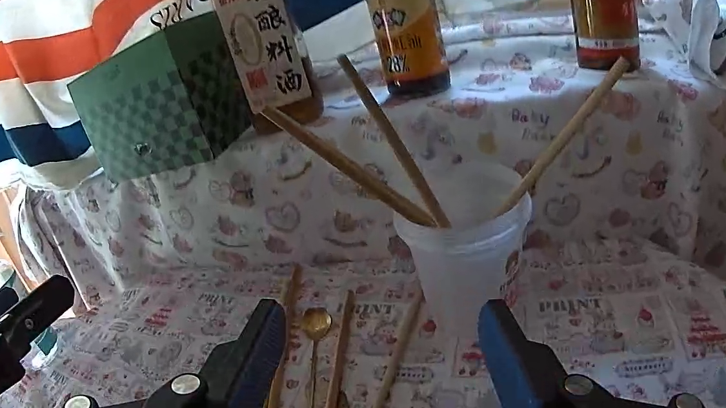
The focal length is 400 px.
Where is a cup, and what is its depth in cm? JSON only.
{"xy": [466, 265], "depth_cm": 25.2}
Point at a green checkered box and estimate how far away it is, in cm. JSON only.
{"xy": [162, 105], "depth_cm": 31.7}
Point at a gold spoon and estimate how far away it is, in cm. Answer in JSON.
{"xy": [316, 321], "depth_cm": 32.8}
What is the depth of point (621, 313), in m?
0.262
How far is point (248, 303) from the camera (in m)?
0.383
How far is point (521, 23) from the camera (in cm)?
37.2
